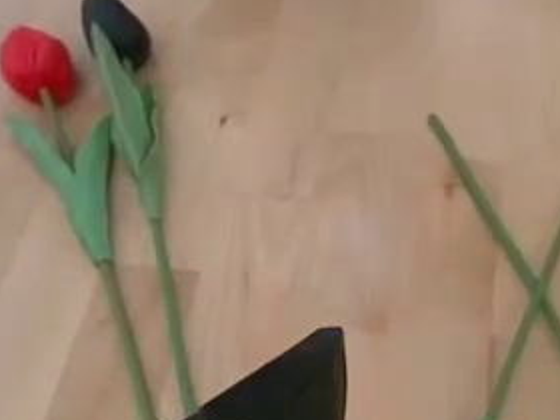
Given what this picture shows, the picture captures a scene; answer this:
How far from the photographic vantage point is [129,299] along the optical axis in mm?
324

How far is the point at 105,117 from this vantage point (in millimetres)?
375

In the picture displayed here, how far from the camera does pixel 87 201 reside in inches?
13.68

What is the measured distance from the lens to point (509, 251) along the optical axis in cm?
29.5

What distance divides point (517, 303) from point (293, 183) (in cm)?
13.0

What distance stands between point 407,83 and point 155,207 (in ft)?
0.497

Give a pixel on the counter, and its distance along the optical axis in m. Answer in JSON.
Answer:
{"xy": [333, 109], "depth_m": 0.365}

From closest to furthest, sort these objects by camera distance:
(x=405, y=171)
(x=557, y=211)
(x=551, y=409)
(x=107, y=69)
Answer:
(x=551, y=409)
(x=557, y=211)
(x=405, y=171)
(x=107, y=69)

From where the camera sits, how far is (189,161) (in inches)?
14.32

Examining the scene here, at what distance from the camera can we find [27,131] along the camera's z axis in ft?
1.259

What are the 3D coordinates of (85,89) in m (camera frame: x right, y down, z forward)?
(-0.107, -0.068, 0.404)

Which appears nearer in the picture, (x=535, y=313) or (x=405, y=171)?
(x=535, y=313)

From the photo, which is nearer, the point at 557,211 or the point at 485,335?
the point at 485,335

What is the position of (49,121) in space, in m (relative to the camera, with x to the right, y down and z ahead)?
(-0.123, -0.048, 0.394)

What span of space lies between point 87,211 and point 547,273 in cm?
22.6

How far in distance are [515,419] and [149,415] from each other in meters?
0.157

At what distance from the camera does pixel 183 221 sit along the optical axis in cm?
34.3

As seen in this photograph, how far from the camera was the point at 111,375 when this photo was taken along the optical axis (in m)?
0.304
